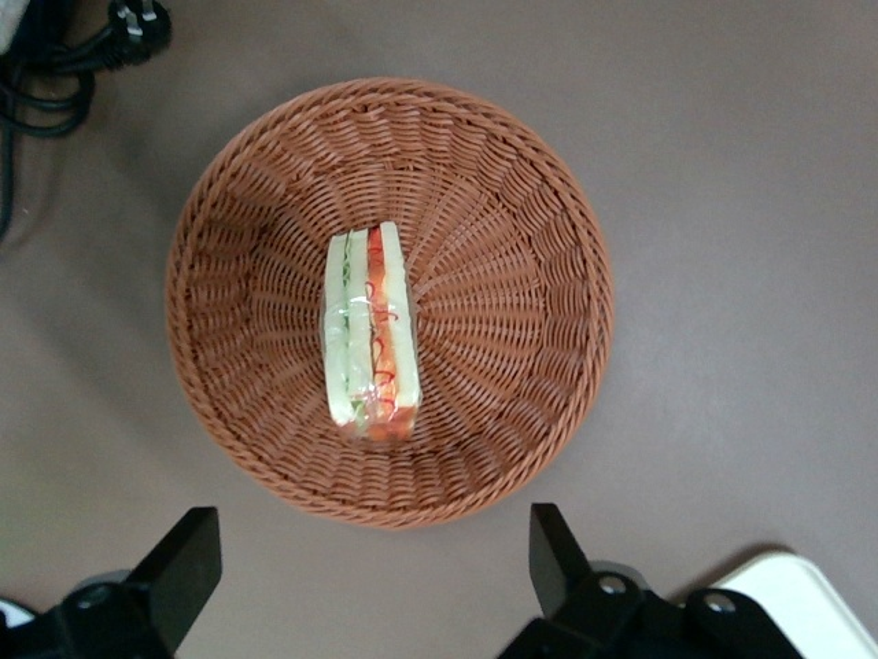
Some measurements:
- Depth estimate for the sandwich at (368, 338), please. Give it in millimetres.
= 320
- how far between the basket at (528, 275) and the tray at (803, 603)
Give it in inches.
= 13.2
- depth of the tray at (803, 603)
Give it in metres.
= 0.412
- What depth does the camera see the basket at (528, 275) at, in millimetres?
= 381
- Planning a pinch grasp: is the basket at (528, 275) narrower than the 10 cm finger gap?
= No.
